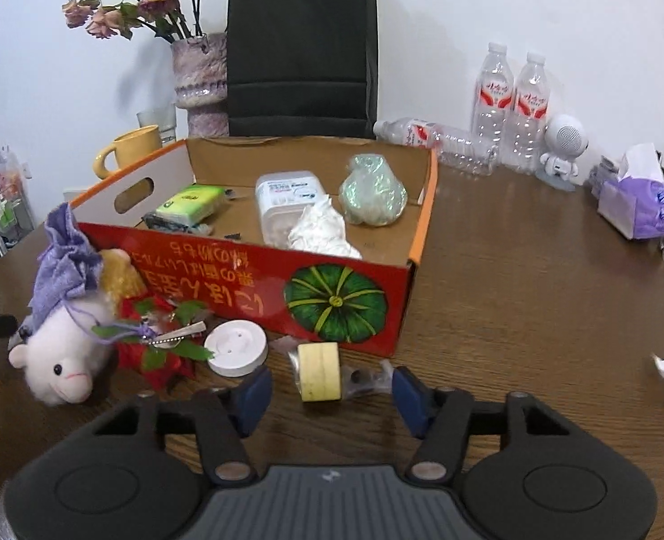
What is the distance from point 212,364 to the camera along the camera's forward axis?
18.6 centimetres

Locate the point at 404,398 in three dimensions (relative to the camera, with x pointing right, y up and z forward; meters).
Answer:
(0.025, -0.043, 0.105)

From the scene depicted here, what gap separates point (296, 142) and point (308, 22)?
255 millimetres

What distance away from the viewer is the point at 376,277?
16.3 centimetres

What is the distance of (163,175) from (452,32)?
1.733ft

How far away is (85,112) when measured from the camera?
2.546 feet

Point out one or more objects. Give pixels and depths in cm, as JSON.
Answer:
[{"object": "white tub", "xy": [287, 203], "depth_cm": 27.8}, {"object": "green tissue pack", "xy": [190, 203], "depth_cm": 31.3}, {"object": "red flower clip", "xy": [162, 338], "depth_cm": 17.3}]

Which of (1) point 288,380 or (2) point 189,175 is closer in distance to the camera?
(1) point 288,380

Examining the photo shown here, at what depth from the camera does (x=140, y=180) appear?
34.7cm

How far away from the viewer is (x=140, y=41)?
60.8 centimetres

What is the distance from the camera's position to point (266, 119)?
537 millimetres

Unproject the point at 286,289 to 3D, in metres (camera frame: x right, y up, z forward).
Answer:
(-0.025, -0.011, 0.186)

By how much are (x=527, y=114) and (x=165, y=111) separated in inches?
26.67

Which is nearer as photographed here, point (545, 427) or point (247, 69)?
point (545, 427)

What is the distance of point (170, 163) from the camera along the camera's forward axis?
0.39 meters

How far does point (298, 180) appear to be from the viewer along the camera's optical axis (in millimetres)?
316

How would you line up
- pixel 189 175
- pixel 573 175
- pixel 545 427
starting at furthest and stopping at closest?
pixel 573 175, pixel 189 175, pixel 545 427

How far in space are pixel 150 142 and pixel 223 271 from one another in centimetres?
47.7
